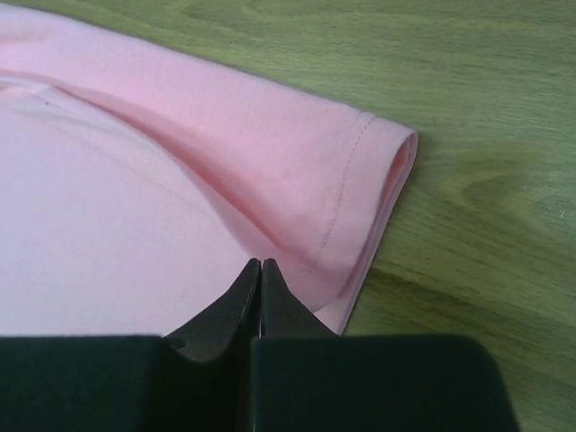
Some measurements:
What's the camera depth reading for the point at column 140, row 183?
22.7 centimeters.
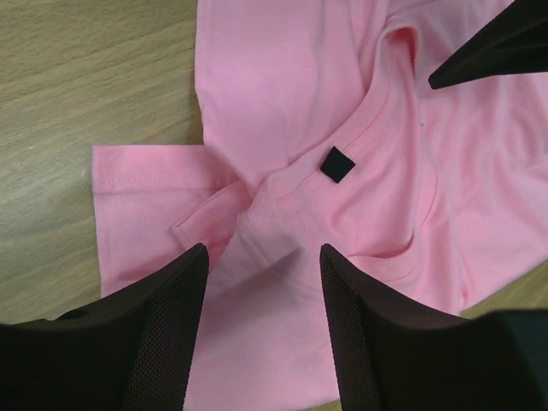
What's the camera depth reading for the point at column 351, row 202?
21.0 centimeters.
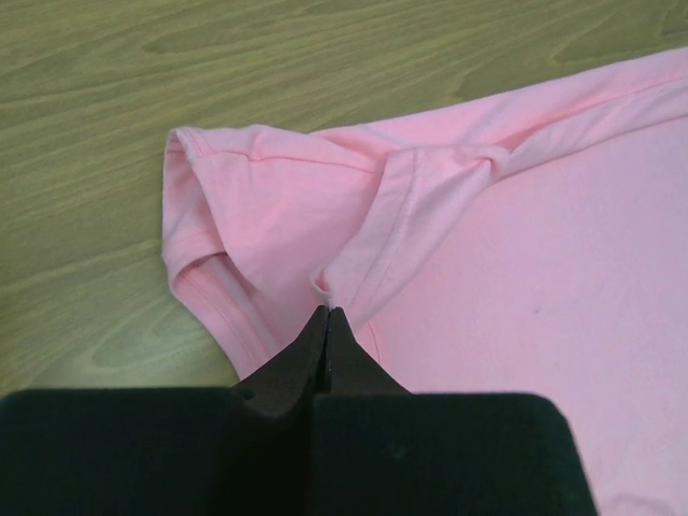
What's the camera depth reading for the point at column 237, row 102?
27.7 centimeters.
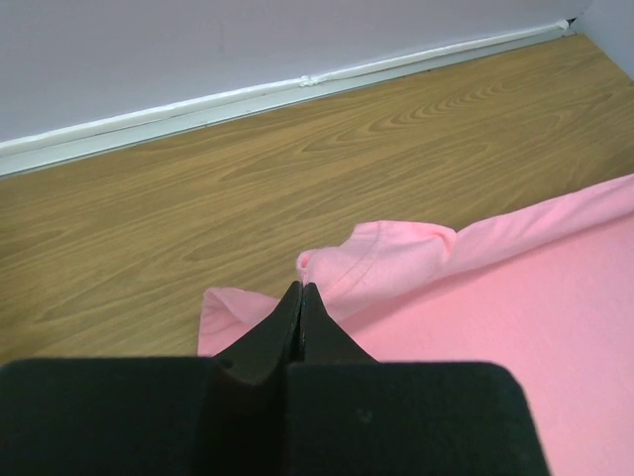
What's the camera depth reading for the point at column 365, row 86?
50.6 centimeters.
